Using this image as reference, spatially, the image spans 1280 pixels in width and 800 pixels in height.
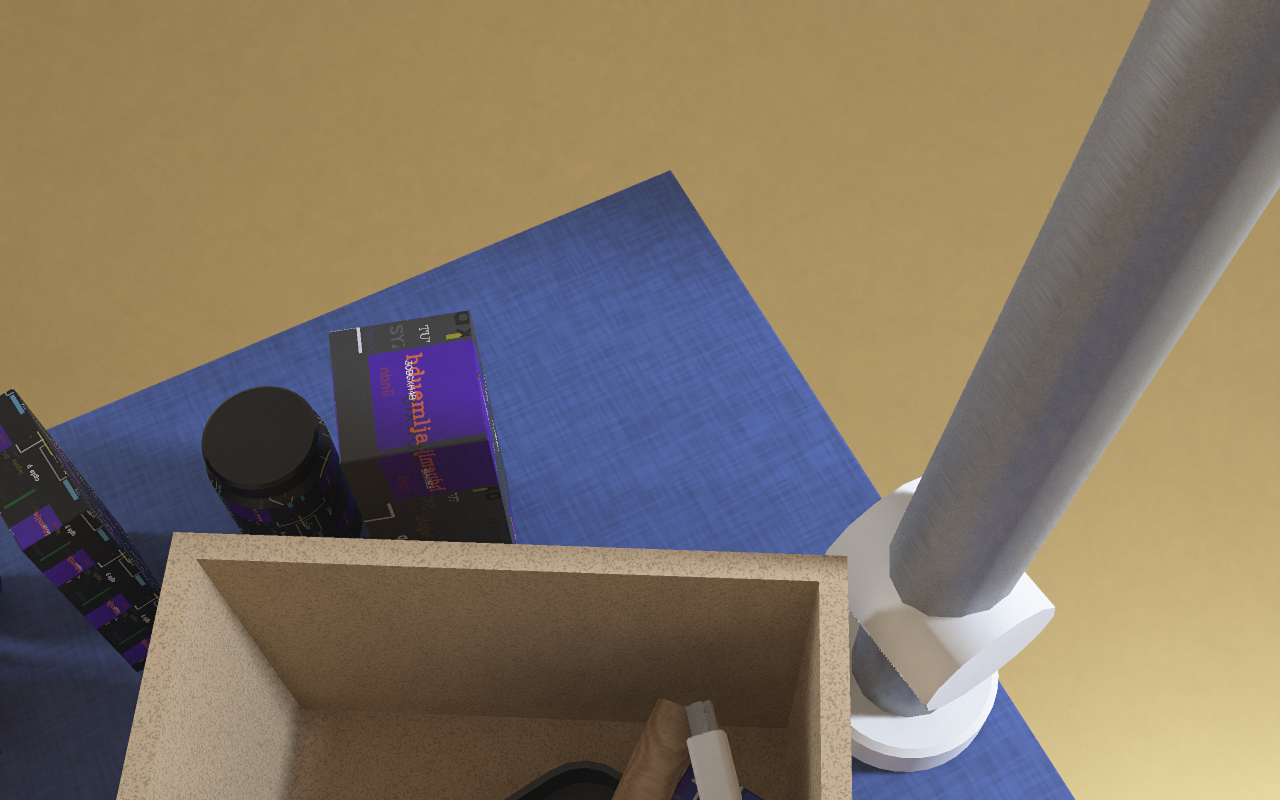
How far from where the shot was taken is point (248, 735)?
29.90 inches

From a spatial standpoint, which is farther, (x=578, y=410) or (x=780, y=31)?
(x=780, y=31)

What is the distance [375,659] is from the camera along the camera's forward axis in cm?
77.9

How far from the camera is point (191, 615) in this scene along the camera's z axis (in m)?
0.668

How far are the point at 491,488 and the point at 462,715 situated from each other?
0.162 metres

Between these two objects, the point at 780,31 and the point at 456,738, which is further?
the point at 780,31

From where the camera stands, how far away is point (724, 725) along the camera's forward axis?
2.790 feet

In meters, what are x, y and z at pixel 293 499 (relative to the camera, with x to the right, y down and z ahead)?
(-0.186, 0.053, 0.814)

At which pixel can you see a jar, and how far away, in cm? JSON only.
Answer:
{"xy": [278, 467], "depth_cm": 80.1}

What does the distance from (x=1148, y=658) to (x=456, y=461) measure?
124.9 cm

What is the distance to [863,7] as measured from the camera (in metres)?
2.246

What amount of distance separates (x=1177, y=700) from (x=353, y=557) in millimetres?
1319

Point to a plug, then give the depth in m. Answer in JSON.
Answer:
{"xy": [711, 755], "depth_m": 0.676}

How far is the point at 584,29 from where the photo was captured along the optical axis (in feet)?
7.337

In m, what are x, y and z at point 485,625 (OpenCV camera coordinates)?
(-0.074, 0.108, 0.728)

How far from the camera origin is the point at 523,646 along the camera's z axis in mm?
751

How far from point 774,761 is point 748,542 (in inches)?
5.27

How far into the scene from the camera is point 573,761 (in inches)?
33.19

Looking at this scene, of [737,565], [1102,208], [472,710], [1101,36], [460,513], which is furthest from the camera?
[1101,36]
